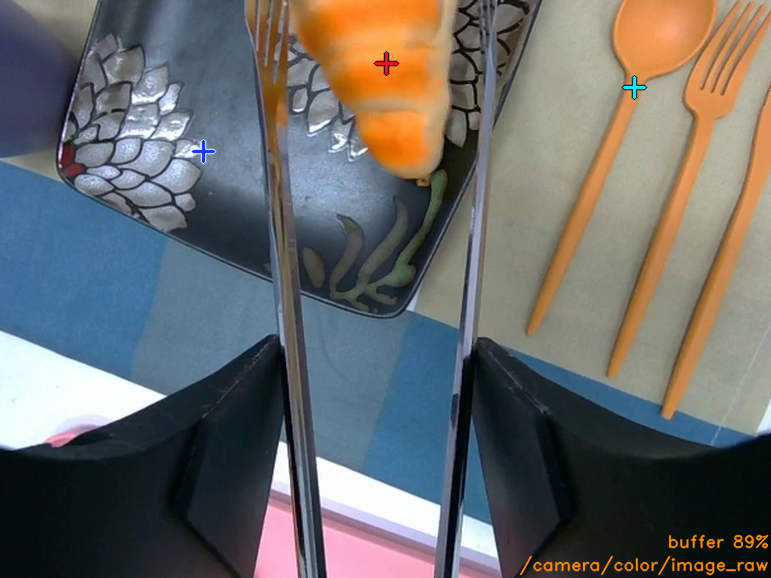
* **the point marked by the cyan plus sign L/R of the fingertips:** Right.
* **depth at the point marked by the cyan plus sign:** 231mm.
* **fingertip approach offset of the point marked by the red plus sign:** 106mm.
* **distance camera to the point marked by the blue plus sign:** 253mm.
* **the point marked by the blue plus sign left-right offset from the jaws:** Left by 89mm.
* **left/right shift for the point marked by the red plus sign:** Right by 3mm.
